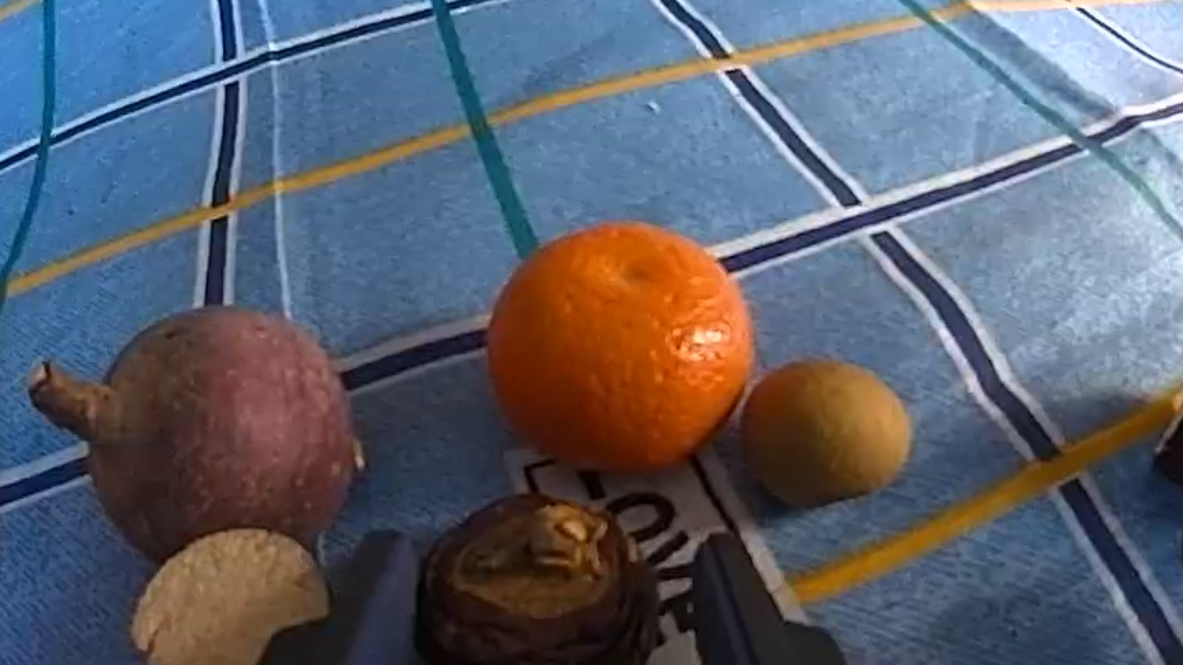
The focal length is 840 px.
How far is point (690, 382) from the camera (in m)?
0.135
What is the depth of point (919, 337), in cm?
16.3
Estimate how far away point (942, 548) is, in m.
0.132
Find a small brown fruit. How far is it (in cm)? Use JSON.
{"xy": [826, 433], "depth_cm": 13.1}
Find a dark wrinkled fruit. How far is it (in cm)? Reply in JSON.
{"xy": [538, 610], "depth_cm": 11.4}
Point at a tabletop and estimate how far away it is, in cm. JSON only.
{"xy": [853, 67], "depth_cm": 23.4}
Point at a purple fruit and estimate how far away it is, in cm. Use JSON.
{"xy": [230, 430], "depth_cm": 12.2}
